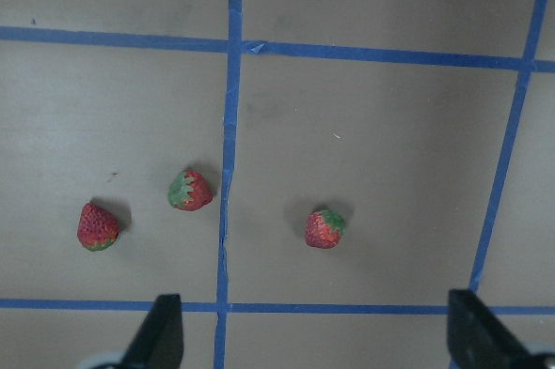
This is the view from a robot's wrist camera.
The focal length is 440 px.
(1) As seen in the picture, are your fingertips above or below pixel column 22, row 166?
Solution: In the picture, the fingertips are below pixel column 22, row 166.
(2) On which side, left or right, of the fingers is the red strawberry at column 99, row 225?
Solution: Should be left.
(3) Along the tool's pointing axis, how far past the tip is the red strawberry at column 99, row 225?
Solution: That'd be 18.2 cm.
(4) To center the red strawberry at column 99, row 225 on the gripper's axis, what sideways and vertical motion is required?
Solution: Go 15.6 cm left and 2.6 cm down.
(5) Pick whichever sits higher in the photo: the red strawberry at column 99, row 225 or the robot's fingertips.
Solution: The red strawberry at column 99, row 225 is higher in the photo.
